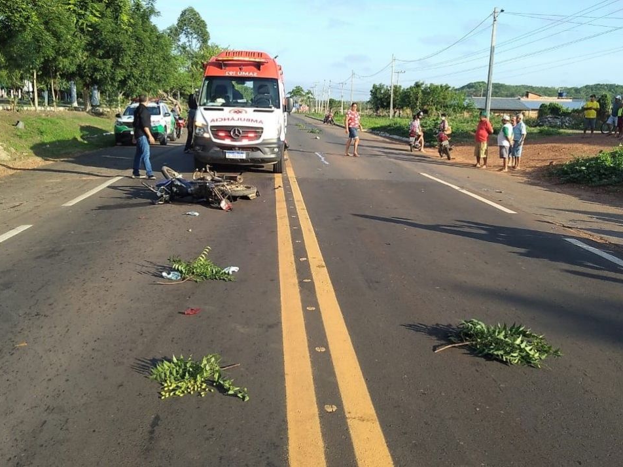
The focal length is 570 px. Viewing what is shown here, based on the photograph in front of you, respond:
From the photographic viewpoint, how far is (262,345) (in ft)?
13.7

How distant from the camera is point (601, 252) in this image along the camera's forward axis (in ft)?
23.7

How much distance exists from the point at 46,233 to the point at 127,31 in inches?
1065

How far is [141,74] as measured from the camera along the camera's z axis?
35.7m

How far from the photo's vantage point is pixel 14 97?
124ft

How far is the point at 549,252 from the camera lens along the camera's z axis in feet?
23.3

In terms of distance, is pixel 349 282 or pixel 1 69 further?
pixel 1 69

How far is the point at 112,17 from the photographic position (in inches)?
1059

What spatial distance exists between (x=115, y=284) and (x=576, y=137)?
23.1m

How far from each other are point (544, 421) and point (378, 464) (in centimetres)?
109

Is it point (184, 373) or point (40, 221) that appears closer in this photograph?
point (184, 373)

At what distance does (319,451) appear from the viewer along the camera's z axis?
2.95 m

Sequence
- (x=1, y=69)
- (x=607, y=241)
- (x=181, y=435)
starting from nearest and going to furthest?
1. (x=181, y=435)
2. (x=607, y=241)
3. (x=1, y=69)

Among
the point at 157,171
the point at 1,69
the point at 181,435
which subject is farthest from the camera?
the point at 1,69

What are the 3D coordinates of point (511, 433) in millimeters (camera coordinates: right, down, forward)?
(1105, 1109, 3136)

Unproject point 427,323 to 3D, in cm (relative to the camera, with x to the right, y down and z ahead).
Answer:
(94, 73, 464)

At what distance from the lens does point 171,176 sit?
10473 mm

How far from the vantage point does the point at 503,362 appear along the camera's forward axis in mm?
3998

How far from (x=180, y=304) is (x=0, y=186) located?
9.00 meters

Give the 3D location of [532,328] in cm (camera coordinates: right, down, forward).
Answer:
(180, 77, 461)

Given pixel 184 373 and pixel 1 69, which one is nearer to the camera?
pixel 184 373

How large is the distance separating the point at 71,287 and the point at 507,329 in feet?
13.0

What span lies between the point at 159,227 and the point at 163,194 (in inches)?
75.8
